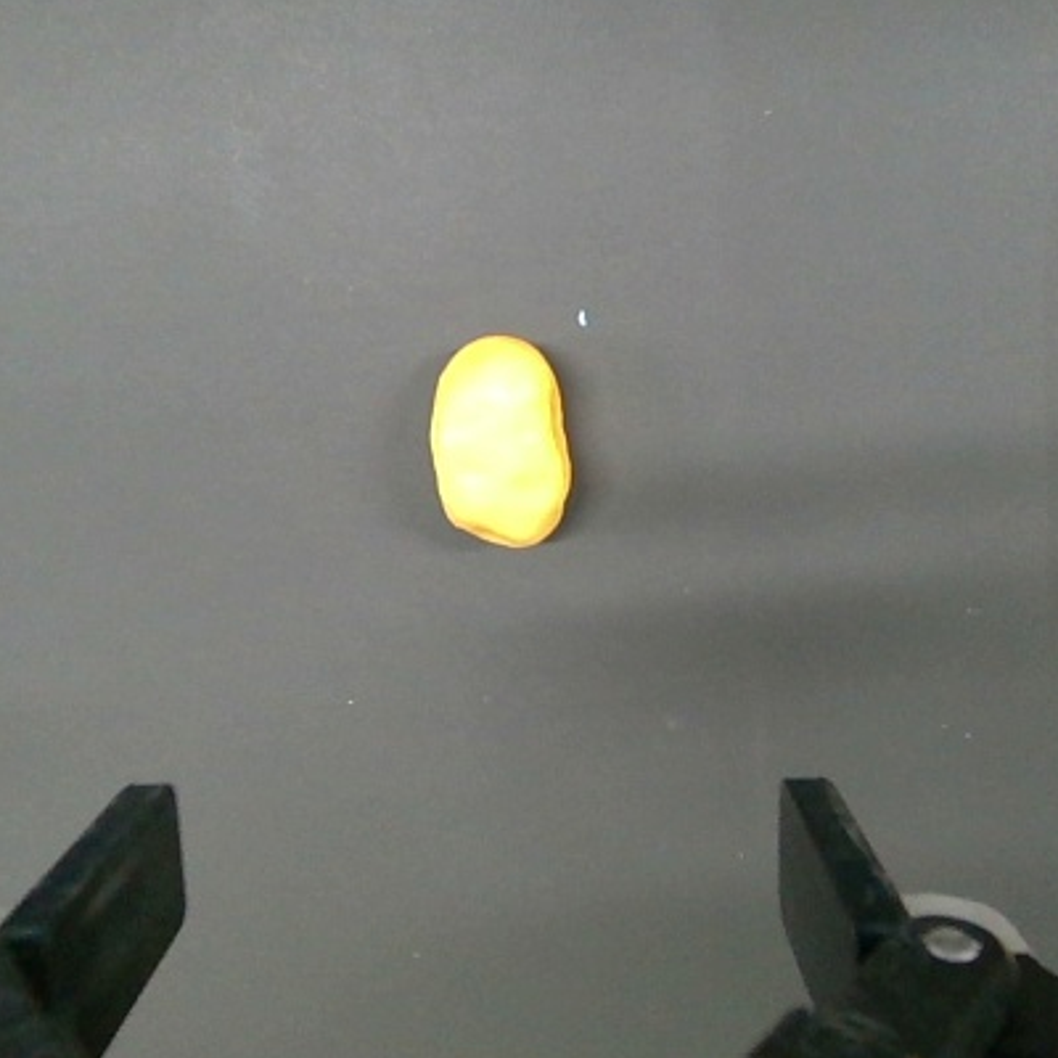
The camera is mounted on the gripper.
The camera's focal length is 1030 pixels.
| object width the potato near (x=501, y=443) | 60 mm |
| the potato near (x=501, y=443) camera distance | 433 mm |
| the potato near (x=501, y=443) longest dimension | 93 mm |
